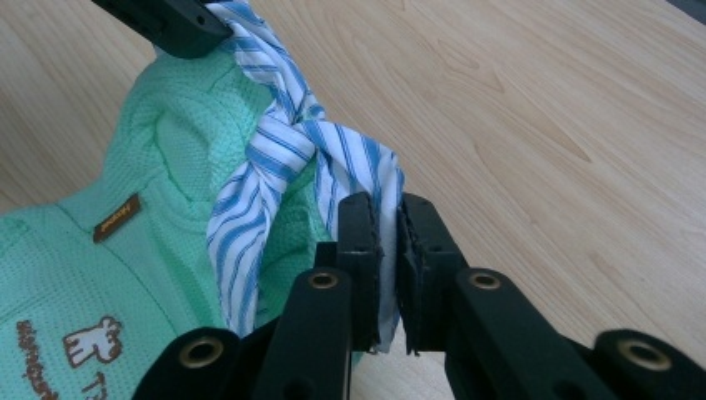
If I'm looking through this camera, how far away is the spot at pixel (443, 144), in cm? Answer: 22.5 cm
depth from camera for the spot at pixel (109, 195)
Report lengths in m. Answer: 0.185 m
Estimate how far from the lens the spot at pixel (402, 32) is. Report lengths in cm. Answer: 26.4 cm
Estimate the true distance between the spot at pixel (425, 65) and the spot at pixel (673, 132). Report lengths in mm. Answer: 171 mm
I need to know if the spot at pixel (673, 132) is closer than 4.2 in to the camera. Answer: No
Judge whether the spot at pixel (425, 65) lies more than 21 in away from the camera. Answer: No
